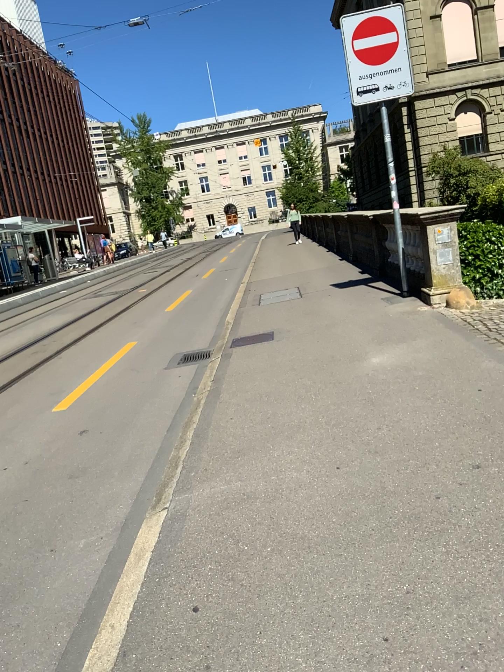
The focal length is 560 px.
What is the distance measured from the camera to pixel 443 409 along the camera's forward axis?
3.48 metres

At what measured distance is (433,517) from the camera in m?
2.40

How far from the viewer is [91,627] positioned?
7.42ft

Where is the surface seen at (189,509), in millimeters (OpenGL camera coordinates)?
(-330, -905, -2906)

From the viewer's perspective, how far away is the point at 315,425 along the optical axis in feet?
11.8

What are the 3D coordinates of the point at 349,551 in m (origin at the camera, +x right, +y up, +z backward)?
(0.39, -0.89, -2.30)

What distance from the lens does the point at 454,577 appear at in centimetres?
202

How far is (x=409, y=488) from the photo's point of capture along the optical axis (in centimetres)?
266

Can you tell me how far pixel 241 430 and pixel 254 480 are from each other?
27.3 inches

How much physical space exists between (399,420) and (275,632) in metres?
1.78

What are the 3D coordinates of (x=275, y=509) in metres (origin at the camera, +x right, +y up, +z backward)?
(0.11, -0.85, -2.74)

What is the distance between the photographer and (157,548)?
2.61 m

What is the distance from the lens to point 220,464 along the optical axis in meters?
3.32

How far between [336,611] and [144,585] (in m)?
0.84

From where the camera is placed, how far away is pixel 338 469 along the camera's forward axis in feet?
9.81
